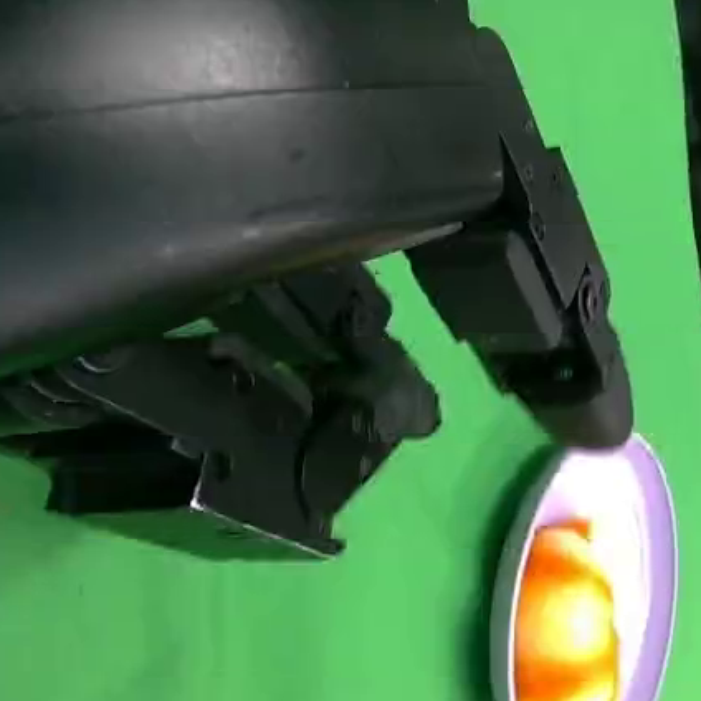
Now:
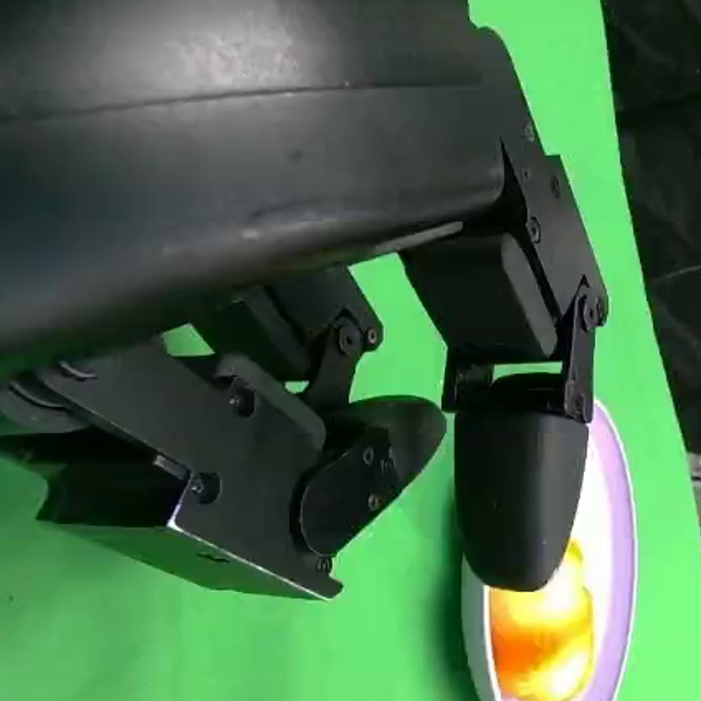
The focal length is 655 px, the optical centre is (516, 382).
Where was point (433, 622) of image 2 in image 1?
[461, 644]
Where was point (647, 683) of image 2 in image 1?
out of view
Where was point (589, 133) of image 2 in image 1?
[658, 172]
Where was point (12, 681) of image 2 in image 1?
[78, 663]
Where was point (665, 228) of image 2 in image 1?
out of view
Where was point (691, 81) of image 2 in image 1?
out of view
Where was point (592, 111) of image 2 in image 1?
[663, 151]
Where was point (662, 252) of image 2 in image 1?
out of view
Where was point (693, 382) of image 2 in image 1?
out of view
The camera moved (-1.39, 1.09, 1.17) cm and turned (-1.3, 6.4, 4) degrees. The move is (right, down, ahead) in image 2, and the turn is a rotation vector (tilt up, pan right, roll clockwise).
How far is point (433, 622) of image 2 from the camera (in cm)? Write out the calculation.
In image 1: (461, 644)
Lens distortion: small
Without the rotation = (461, 644) rotated by (1.3, -6.4, -4) degrees = (405, 636)
Disparity in x = 405 - 433 = -28 px
Pixels from centre = 405 - 516 = -111 px
Depth = (focal length * move right - pixels from centre * move ahead) / disparity = (655 * (-1.39) - (-111) * 1.17) / (-28) = (-910.45 - (-129.87)) / (-28) = -780.58 / (-28) = 27.9 cm
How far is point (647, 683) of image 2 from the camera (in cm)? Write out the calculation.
In image 1: out of view, so can't triangulate
Depth ≈ 52.1 cm
